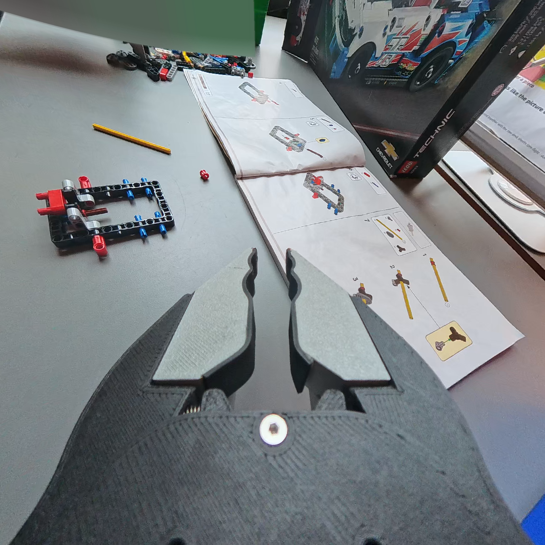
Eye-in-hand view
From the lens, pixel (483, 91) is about 0.25 m away.
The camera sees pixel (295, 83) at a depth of 0.44 m.
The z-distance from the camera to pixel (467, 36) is 0.23 m.
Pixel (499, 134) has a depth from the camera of 0.29 m.
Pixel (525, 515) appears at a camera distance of 0.15 m.
